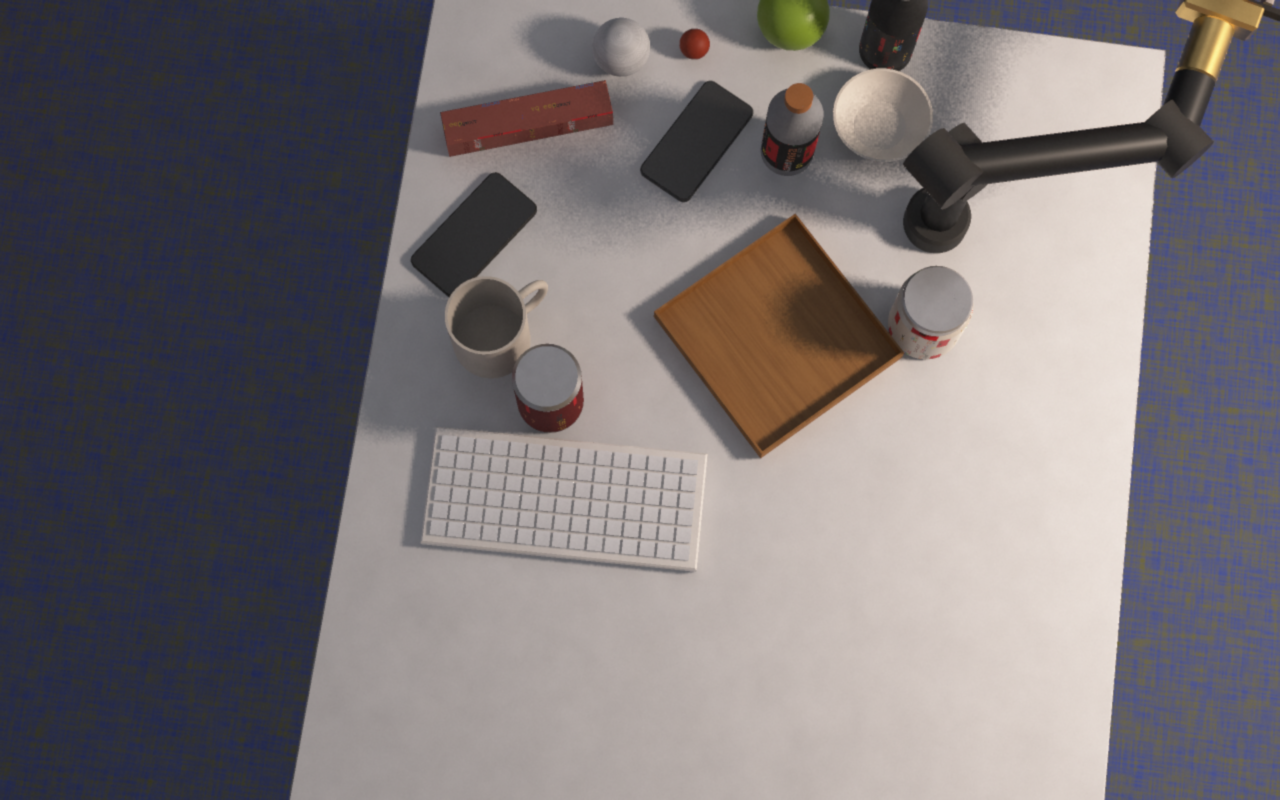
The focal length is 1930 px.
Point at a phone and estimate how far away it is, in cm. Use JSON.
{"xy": [474, 233], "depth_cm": 218.3}
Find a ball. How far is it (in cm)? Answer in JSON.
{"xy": [621, 47], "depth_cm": 217.9}
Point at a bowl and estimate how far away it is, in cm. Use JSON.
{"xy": [882, 115], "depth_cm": 222.5}
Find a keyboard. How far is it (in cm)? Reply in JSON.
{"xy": [564, 499], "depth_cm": 210.2}
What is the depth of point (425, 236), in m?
2.191
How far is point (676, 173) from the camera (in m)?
2.202
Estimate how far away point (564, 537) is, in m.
2.092
